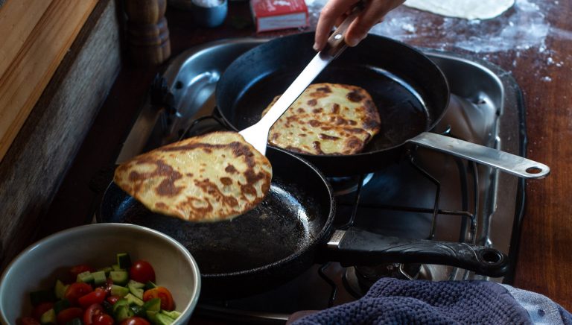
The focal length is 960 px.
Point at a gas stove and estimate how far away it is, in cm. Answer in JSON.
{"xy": [376, 193], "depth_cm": 113.2}
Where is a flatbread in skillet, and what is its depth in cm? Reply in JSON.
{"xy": [198, 178], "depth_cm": 97.3}
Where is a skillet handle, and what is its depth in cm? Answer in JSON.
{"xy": [413, 253], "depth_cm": 90.1}
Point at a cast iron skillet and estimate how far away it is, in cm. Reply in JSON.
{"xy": [287, 237], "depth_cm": 102.7}
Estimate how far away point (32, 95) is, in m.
0.994
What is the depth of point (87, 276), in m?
0.870
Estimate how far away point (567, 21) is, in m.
1.470
